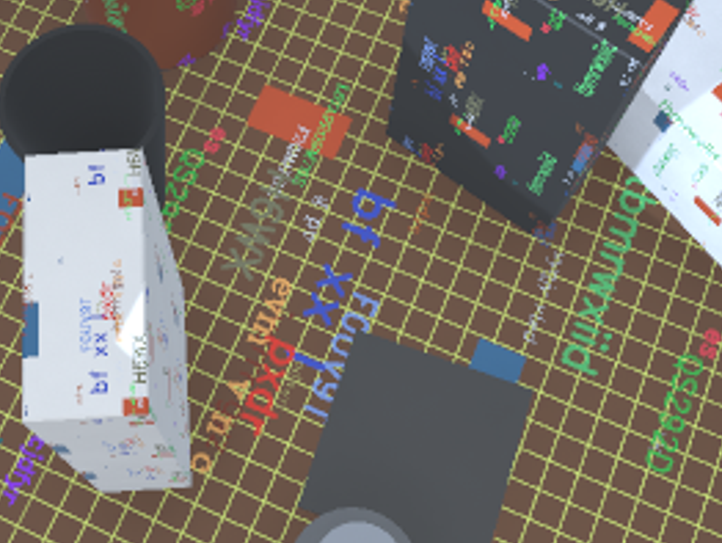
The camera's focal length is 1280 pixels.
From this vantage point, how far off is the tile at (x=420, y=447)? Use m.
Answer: Roughly 0.560 metres from the viewpoint.
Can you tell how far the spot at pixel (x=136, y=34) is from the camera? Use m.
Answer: 0.565 metres, roughly.
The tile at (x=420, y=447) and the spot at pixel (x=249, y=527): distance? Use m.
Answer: My estimate is 0.079 metres.
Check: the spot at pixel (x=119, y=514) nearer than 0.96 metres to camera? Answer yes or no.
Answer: Yes.
